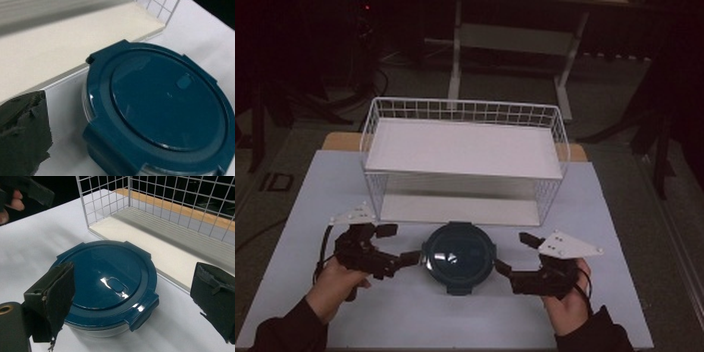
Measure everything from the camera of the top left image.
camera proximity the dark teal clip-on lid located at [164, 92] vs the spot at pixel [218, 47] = dark teal clip-on lid located at [164, 92]
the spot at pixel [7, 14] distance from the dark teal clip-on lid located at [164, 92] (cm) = 22
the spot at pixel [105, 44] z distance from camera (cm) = 32
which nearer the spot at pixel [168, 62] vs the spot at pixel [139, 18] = spot at pixel [168, 62]
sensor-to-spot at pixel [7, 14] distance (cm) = 30
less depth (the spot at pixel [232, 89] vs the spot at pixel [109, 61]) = spot at pixel [109, 61]
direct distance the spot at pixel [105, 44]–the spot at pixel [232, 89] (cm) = 22
